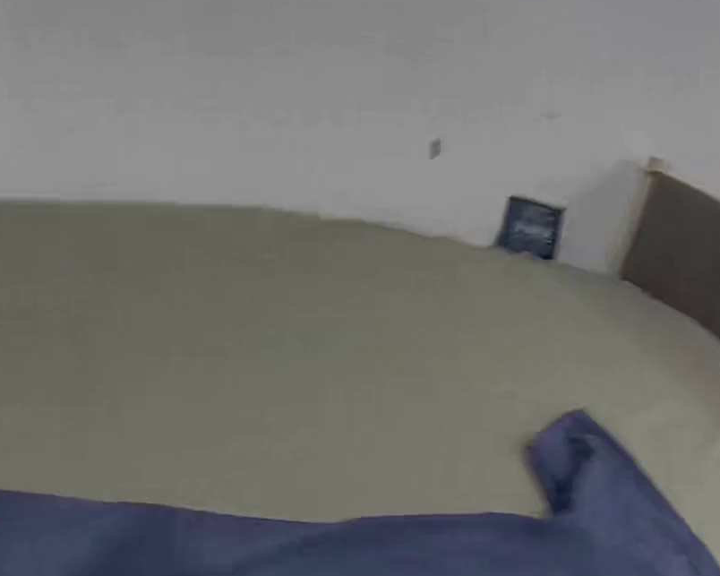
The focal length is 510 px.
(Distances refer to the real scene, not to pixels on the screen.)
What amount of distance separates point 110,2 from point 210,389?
82.3cm

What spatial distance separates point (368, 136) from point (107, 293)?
695 millimetres

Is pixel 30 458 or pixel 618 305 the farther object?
pixel 618 305

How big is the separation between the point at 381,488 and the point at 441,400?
0.525ft

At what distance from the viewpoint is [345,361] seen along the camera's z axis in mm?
522

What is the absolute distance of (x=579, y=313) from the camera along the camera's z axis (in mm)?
895

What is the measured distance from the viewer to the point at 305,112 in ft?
3.31

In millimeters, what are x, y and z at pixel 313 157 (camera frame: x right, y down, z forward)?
(-87, -274, 1049)

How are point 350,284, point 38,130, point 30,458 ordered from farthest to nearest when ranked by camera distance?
1. point 38,130
2. point 350,284
3. point 30,458

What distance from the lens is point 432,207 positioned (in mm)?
1173

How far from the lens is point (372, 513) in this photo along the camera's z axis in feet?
1.11

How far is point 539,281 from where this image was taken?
3.345 feet

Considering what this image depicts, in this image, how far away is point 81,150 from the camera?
0.90 m

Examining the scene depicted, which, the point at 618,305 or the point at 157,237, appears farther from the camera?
the point at 618,305

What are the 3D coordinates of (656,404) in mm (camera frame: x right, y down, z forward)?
(429, 136, 647)

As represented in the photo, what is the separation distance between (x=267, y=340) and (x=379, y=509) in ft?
0.78

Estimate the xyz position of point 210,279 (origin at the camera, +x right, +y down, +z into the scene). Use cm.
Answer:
(-18.9, -1.3, 63.5)

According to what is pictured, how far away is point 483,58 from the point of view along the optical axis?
106.0 cm

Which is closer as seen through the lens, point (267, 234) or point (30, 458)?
point (30, 458)

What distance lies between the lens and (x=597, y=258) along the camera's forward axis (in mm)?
1355

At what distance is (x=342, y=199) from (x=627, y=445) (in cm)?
75.9

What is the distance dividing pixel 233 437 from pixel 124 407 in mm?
94

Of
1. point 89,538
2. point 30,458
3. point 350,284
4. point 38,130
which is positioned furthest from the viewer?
point 38,130
